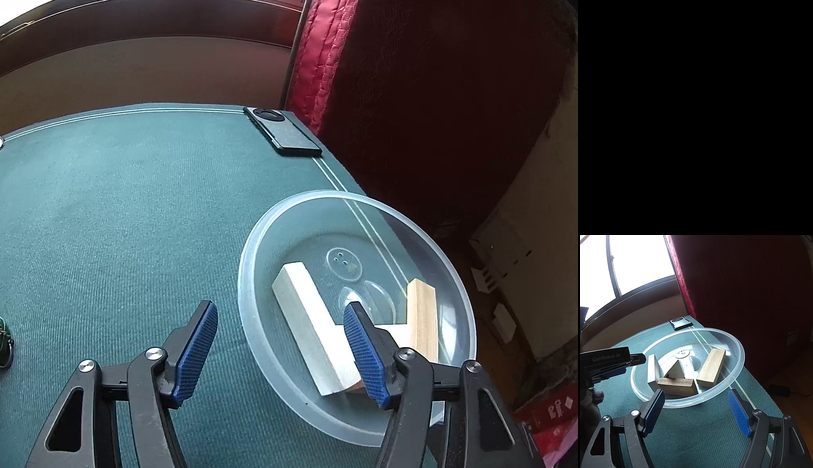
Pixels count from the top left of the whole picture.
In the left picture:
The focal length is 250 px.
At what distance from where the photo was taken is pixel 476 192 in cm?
92.9

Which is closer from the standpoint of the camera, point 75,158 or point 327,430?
point 327,430

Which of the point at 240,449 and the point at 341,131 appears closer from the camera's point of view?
the point at 240,449

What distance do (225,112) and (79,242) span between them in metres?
0.330

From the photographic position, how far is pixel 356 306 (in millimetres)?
108

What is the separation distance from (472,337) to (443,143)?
1.892 ft

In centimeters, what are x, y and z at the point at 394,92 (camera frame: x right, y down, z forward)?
(20.6, -27.4, 39.0)

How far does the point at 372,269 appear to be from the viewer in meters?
0.232

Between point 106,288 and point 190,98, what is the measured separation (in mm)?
521

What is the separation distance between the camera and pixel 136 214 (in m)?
0.187

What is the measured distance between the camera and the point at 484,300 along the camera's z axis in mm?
1303

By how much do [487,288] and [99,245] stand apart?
2110 millimetres

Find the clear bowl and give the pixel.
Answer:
[250, 248]

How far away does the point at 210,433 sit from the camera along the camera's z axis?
4.05 inches

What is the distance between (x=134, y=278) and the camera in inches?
5.93

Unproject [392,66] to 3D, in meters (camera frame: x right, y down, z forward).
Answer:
(0.192, -0.306, 0.345)

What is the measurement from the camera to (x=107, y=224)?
17.0 centimetres

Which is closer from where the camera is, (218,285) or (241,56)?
(218,285)

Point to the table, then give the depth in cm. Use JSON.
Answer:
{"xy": [117, 208], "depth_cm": 18.4}
